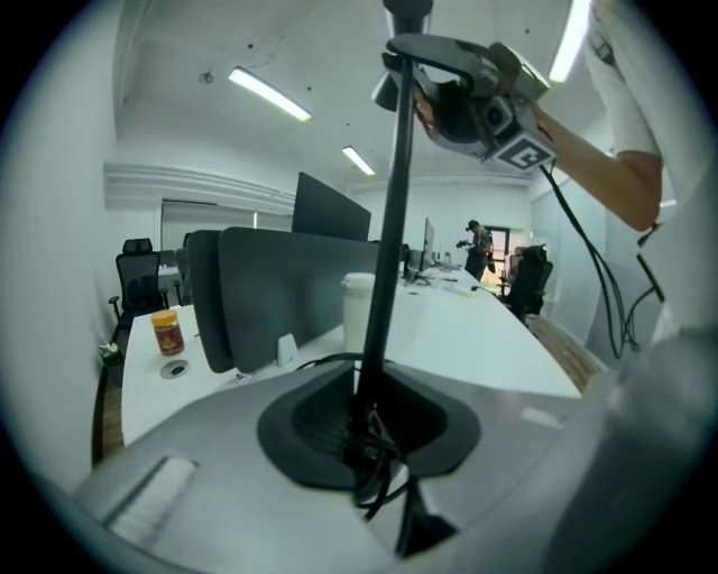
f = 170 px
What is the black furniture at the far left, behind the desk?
an office chair
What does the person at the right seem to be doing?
handling a gripper-like device
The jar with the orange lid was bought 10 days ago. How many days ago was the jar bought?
The jar was bought 10 days ago.
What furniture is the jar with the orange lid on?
desk
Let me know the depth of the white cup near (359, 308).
about 1.1 feet
